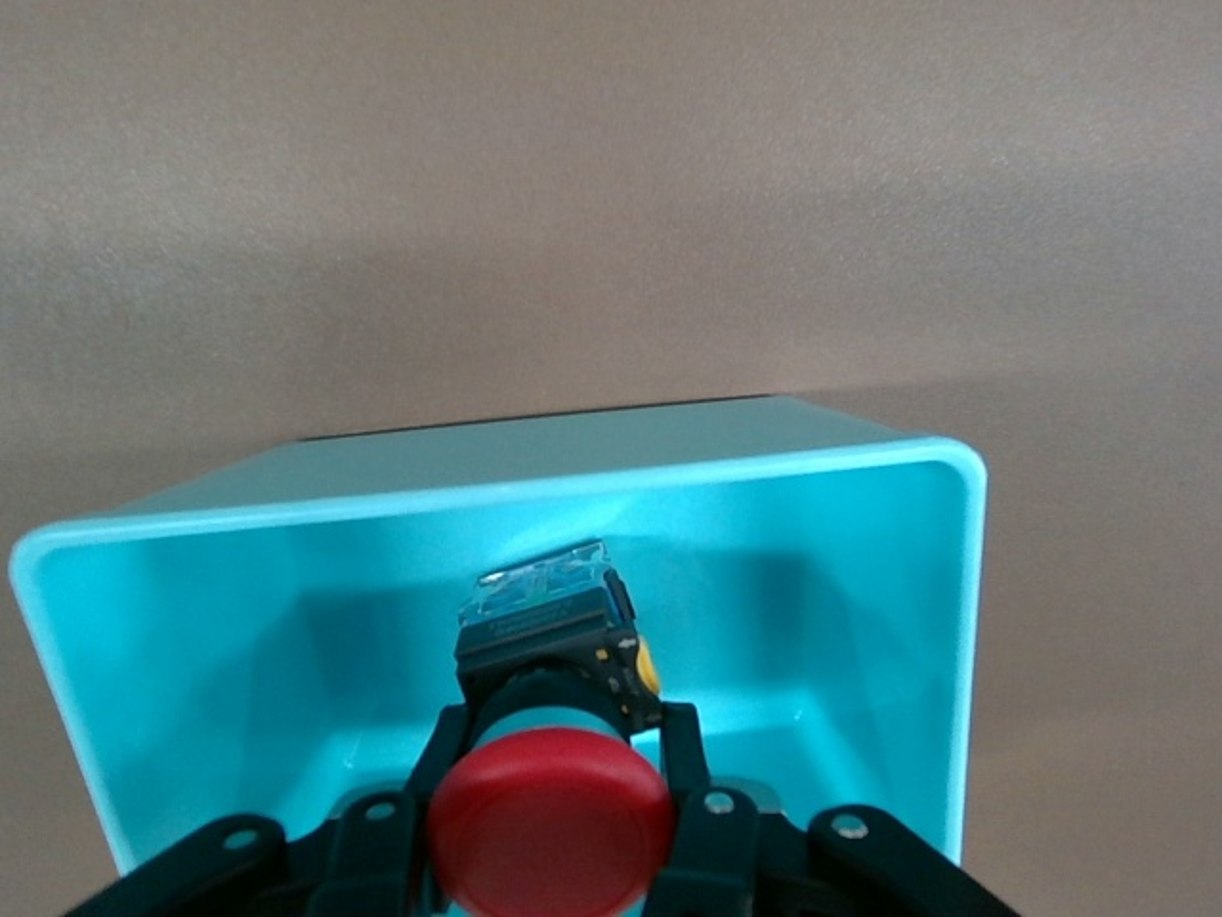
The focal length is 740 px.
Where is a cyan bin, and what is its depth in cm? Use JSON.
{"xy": [900, 572], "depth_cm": 13.4}
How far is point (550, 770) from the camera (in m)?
0.110
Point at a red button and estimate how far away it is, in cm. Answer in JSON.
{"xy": [550, 828], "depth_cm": 11.1}
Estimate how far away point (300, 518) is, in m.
0.105
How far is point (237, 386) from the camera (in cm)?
16.9
